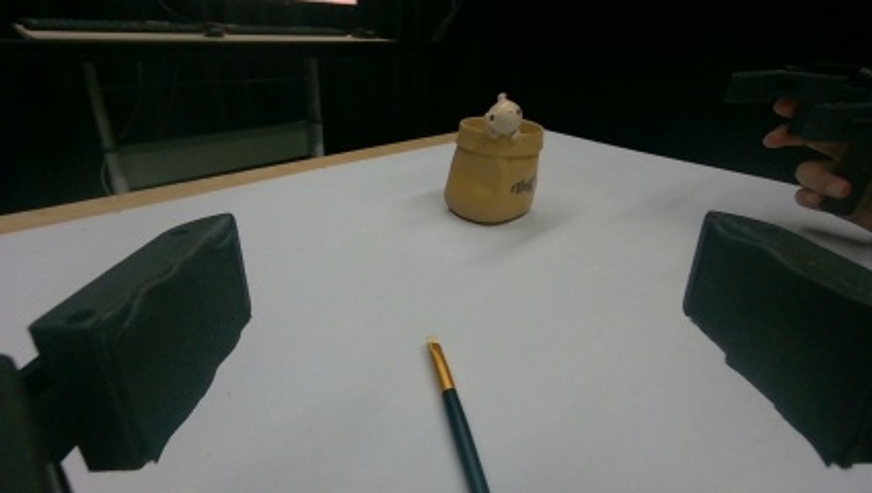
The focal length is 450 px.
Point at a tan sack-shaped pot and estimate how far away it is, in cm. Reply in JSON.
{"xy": [494, 171], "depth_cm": 36.5}
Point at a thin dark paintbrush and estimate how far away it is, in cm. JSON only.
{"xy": [459, 418], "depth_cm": 19.0}
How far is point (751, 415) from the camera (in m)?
0.205
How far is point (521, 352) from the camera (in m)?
0.238
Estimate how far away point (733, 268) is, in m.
0.079
